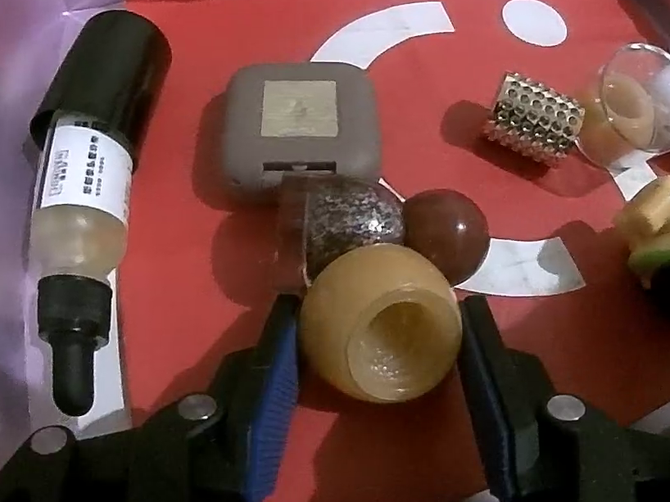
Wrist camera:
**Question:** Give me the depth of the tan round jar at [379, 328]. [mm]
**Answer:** 108 mm.

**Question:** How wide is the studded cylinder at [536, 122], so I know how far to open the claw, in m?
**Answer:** 0.030 m.

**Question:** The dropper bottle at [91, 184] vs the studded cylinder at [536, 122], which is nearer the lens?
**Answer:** The dropper bottle.

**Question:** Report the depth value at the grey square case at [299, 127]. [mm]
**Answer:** 143 mm.

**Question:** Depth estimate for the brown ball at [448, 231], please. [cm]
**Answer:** 12.5 cm.

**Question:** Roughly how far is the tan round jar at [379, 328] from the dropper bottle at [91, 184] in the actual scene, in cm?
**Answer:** 8.1 cm.

